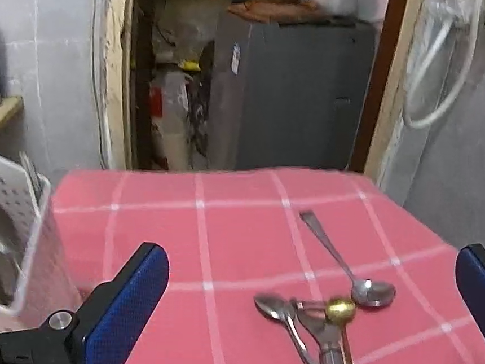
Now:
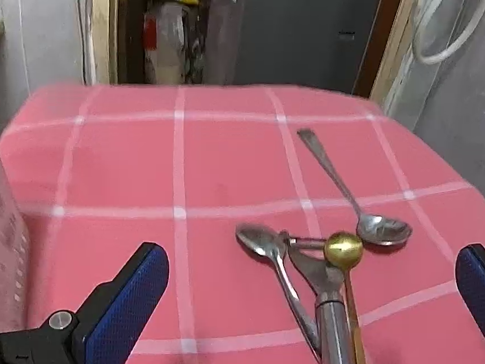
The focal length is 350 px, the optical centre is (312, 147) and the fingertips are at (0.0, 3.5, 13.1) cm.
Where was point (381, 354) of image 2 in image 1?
out of view
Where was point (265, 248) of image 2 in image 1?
[278, 312]
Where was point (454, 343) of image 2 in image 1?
out of view
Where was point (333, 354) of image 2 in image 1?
out of view
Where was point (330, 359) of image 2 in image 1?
out of view
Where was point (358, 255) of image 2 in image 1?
[352, 314]
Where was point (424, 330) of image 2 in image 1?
out of view
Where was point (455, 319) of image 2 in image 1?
[435, 357]
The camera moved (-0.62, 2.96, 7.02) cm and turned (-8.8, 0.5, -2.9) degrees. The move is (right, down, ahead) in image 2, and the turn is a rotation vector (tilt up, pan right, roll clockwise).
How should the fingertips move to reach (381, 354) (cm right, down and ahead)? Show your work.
Match in image 1: out of view, so can't triangulate
Estimated depth ≈ 18.9 cm
Right of the camera ≈ 4.4 cm
Down from the camera ≈ 13.1 cm
From the fingertips = (right, down, depth) - fingertips = (4.4, 13.1, 18.9) - (0.0, 3.5, 13.1) = (4.4, 9.6, 5.8) cm
Between the fingers? no
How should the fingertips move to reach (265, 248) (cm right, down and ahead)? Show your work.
Match in image 1: (278, 312)
Lens distortion: too large to triangulate
Estimated depth ≈ 23.8 cm
Right of the camera ≈ -3.3 cm
Down from the camera ≈ 7.1 cm
From the fingertips = (right, down, depth) - fingertips = (-3.3, 7.1, 23.8) - (0.0, 3.5, 13.1) = (-3.3, 3.6, 10.7) cm
Between the fingers? no
